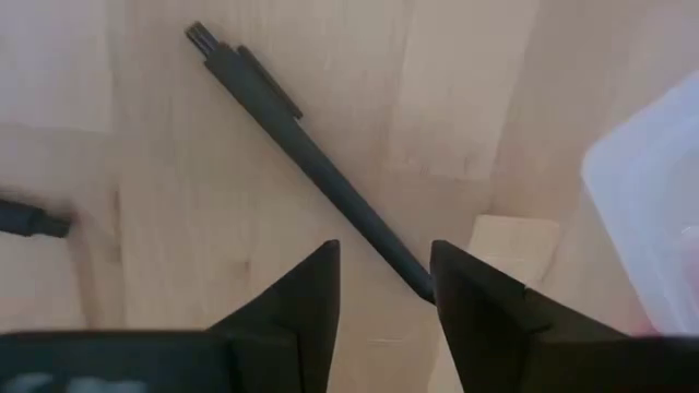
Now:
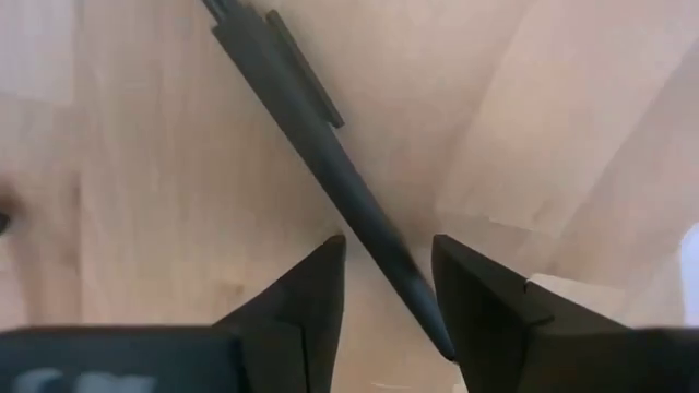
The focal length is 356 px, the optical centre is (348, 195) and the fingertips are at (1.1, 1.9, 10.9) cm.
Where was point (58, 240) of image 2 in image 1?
[105, 242]
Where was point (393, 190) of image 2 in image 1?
[351, 159]
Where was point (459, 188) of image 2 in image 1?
[399, 151]
